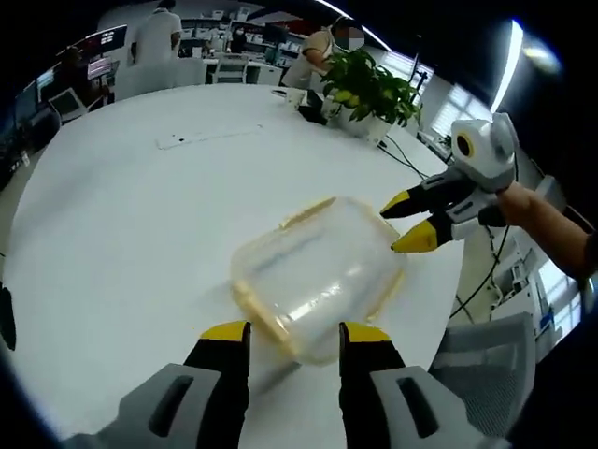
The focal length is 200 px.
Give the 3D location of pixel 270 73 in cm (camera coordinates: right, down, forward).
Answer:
(-39.9, -248.6, 236.1)

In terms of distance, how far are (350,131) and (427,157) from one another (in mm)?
744

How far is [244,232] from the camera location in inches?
9.42

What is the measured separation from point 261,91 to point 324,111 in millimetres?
348

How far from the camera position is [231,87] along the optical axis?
2.302ft

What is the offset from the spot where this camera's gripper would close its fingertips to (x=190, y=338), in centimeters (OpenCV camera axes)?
(-9.5, 4.8, 2.1)

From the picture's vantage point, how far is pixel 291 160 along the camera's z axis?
1.256 feet

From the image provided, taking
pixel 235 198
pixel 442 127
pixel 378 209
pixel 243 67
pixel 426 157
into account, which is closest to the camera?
pixel 235 198

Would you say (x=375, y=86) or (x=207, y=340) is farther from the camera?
(x=375, y=86)

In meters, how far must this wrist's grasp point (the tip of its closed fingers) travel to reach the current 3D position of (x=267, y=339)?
0.07

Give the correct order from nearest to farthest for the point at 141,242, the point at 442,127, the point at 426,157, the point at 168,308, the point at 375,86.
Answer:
1. the point at 168,308
2. the point at 141,242
3. the point at 375,86
4. the point at 426,157
5. the point at 442,127

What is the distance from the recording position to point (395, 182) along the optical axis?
0.49 metres

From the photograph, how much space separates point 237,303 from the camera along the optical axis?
0.599 ft

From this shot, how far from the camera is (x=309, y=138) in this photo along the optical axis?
48.8 cm

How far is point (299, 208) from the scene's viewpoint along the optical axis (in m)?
0.30

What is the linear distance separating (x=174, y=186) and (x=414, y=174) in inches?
29.17

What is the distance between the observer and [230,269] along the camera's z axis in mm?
199

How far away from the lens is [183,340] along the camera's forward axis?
140 mm

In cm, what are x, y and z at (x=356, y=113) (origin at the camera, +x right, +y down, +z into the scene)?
(19.8, -38.5, 54.2)

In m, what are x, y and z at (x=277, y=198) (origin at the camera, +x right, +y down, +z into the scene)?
(-0.027, -0.050, 0.297)

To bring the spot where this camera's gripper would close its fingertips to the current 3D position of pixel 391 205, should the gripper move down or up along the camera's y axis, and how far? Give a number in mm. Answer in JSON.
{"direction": "up", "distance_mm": 83}

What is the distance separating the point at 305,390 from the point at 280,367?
0.04m

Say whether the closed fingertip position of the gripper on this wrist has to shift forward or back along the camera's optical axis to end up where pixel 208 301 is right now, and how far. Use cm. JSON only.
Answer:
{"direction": "forward", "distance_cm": 5.0}

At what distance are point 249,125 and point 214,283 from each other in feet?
1.35

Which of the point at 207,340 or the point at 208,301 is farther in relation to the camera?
the point at 208,301

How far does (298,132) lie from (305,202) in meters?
0.30
